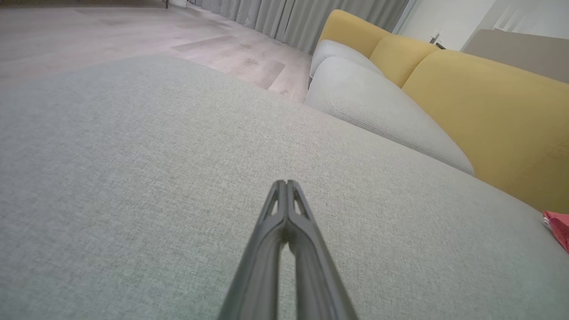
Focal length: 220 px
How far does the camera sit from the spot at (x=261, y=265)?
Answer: Estimated at 6.1 centimeters.
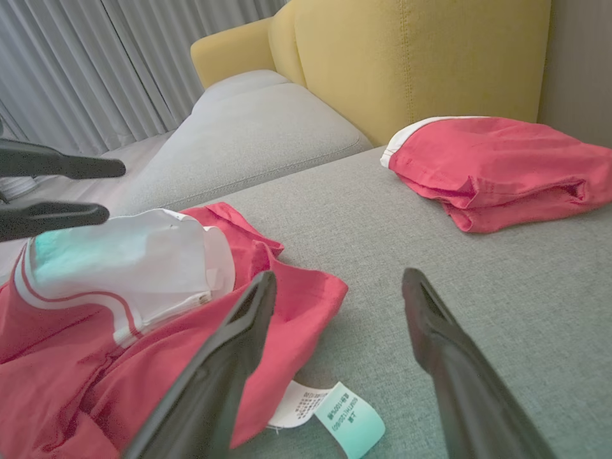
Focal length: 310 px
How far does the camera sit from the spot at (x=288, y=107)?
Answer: Estimated at 91.8 centimeters.
